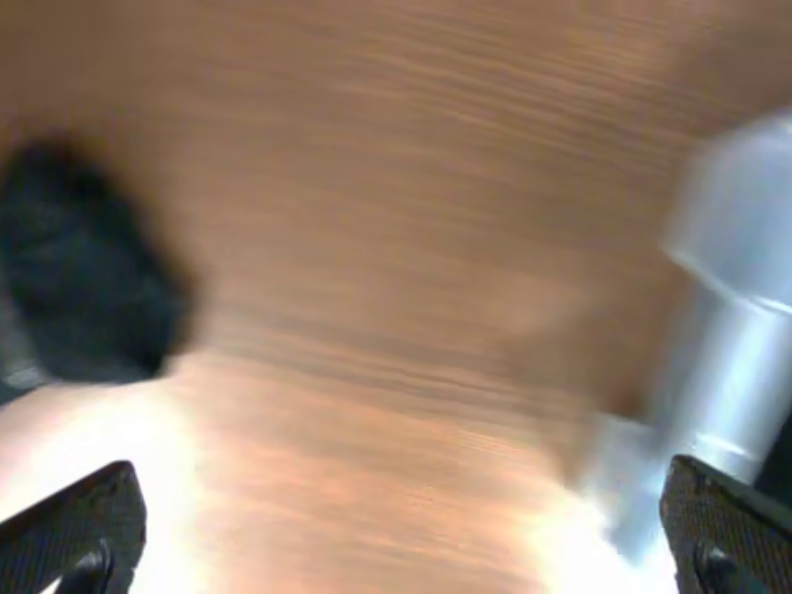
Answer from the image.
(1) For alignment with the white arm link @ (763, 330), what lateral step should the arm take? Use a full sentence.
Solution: Measured left/right from the fingertips, the white arm link @ (763, 330) sits 20.7 cm right.
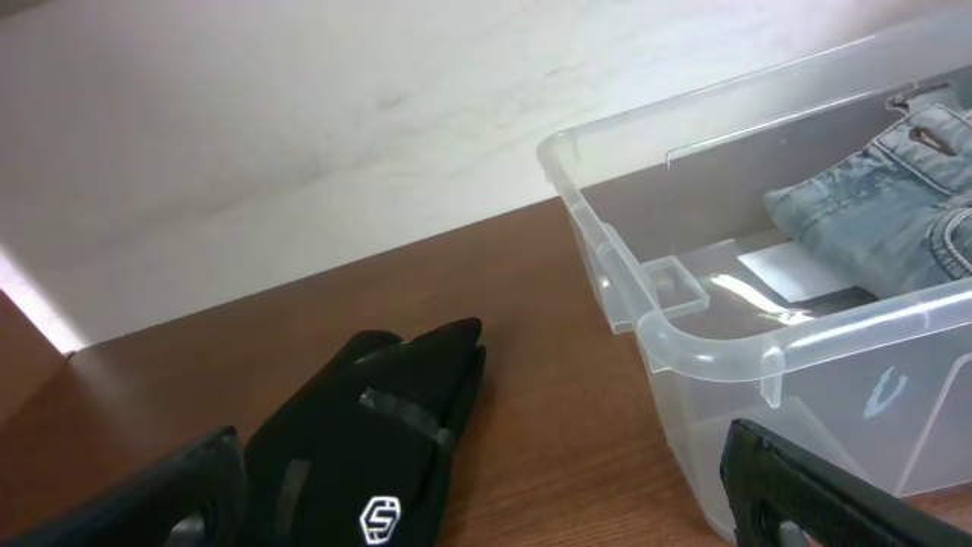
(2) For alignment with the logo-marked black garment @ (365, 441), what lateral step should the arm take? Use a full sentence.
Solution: Measured left/right from the fingertips, the logo-marked black garment @ (365, 441) sits 6.8 cm left.
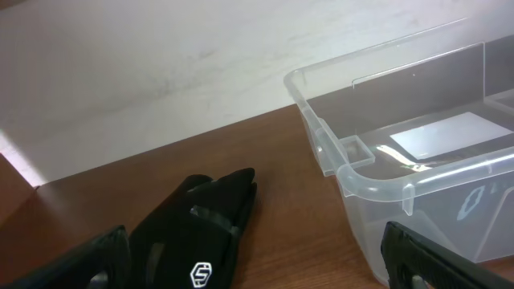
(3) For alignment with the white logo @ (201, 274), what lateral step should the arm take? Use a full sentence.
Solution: Measured left/right from the fingertips, the white logo @ (201, 274) sits 5.3 cm left.
